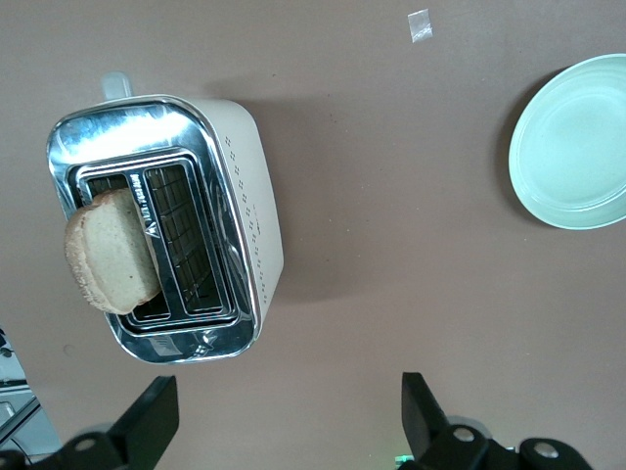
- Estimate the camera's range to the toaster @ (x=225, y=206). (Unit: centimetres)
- The toaster @ (x=225, y=206) has a depth from the camera of 32.1cm.
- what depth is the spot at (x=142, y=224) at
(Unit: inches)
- The spot at (x=142, y=224) has a depth from the camera of 12.9in.
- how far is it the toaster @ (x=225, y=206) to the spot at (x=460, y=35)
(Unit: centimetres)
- Between the toaster @ (x=225, y=206) and the spot at (x=460, y=35), the distance is 33.6cm.
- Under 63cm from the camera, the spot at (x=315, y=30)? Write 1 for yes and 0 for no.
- 1
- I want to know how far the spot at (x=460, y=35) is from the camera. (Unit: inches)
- The spot at (x=460, y=35) lies at roughly 17.0in from the camera.
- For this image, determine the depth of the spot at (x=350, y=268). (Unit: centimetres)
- The camera is separated from the spot at (x=350, y=268) by 53.4cm.
